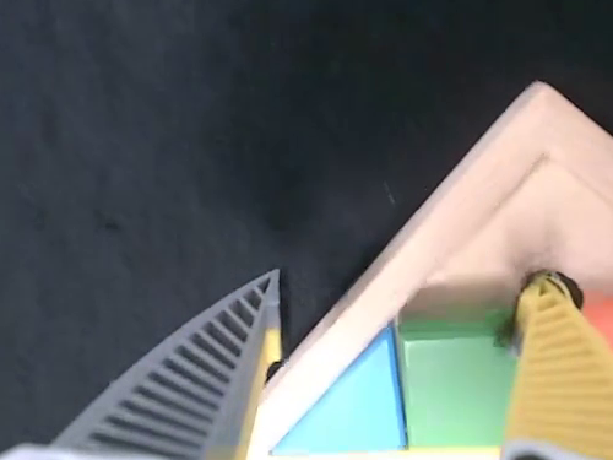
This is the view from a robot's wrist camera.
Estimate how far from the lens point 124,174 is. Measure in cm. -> 12.3cm
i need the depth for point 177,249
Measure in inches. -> 5.0in
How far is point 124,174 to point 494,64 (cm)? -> 8.1cm
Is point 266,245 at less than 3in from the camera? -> no
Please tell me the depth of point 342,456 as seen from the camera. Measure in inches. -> 5.7in
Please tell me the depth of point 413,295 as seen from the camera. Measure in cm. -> 12.7cm
